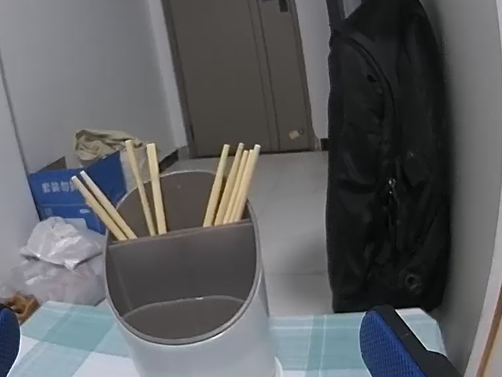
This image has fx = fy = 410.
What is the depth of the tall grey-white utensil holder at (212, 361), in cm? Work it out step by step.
True span ≈ 9.7 cm
Edge pixels: (117, 318), (266, 292)
Span in the image = √((266 - 117)² + (318 - 292)²) = 151 px
Depth = focal length × true span / span in the image = 410 × 9.7 / 151 = 26.3 cm
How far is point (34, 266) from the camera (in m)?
1.300
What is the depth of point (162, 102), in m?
2.630
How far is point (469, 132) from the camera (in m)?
0.337
